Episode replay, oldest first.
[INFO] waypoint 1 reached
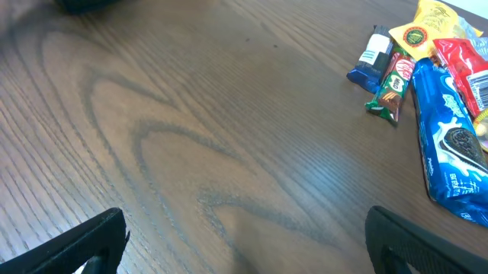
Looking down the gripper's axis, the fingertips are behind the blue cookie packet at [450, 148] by 0.12 m.
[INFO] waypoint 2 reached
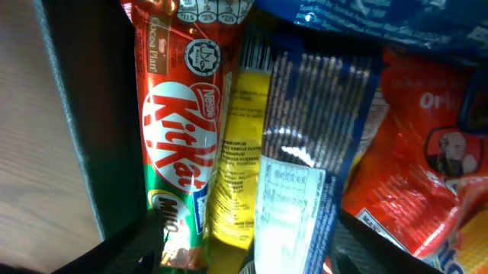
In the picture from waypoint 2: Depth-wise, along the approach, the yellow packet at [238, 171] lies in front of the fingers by 0.01 m.
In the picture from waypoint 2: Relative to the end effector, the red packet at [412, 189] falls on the right.
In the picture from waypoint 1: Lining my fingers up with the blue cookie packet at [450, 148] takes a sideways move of 0.18 m right.
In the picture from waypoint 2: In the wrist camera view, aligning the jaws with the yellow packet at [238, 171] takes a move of 0.00 m left and 0.02 m up.
